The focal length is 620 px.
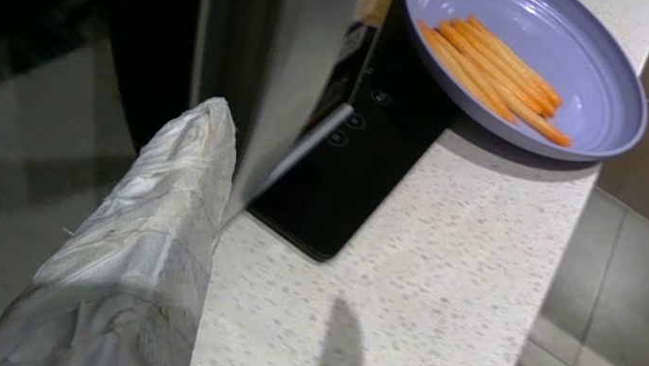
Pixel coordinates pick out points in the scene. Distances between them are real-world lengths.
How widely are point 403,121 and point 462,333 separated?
5.10 inches

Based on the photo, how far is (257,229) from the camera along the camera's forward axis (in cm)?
29.3

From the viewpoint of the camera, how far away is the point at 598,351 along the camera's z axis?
3.697 feet

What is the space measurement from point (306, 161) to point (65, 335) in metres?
0.243

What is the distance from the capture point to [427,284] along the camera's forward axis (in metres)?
0.299

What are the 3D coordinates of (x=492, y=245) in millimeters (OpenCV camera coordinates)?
(90, 33, 325)

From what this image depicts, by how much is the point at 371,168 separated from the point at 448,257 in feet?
0.205

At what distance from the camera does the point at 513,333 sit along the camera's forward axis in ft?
0.966

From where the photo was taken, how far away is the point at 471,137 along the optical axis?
37.1 centimetres

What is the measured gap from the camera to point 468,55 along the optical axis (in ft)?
1.295

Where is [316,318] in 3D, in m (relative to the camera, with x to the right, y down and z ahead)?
(-0.003, 0.059, 0.274)

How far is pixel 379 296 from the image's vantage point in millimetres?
289

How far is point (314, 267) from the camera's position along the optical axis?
0.290 meters

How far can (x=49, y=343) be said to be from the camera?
3.17 inches

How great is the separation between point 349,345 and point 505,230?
11.7cm

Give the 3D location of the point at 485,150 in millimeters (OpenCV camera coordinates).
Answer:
(98, -20, 367)

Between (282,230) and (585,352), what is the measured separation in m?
1.010
